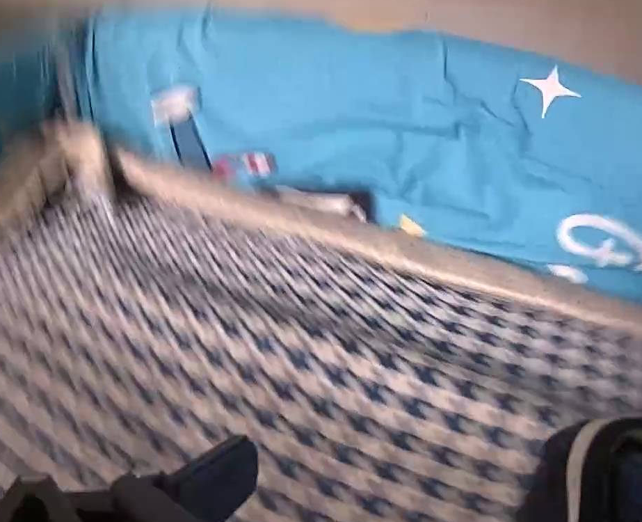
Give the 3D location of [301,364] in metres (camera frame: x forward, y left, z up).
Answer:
(0.306, 0.012, -0.061)

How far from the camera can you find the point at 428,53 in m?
0.39

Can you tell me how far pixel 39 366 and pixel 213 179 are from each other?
0.763 feet

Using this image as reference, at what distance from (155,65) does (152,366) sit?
319mm

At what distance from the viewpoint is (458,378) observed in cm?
29.2

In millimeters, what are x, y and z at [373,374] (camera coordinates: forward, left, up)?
(299, -30, -66)

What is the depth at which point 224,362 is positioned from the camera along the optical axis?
1.016 ft

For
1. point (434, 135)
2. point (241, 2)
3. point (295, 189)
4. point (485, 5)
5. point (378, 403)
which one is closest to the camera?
point (378, 403)

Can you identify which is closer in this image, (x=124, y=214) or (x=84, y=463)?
(x=84, y=463)

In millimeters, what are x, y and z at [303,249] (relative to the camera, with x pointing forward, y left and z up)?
(421, 14, 9)

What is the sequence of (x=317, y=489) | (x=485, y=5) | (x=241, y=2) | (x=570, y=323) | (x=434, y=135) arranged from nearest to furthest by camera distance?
1. (x=317, y=489)
2. (x=570, y=323)
3. (x=434, y=135)
4. (x=241, y=2)
5. (x=485, y=5)

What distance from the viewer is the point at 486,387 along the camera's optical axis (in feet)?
0.94

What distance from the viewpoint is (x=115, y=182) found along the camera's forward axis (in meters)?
0.48

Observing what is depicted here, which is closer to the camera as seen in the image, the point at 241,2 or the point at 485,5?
the point at 241,2

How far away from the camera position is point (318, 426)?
0.28 m

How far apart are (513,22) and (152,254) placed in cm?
93.0

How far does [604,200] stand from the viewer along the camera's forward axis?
35.3cm

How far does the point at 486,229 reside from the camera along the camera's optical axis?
0.39 meters

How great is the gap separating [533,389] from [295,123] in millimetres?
292

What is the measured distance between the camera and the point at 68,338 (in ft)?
1.06

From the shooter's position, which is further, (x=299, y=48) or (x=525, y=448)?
(x=299, y=48)

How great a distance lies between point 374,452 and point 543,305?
0.18 m

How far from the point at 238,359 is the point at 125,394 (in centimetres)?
7.4
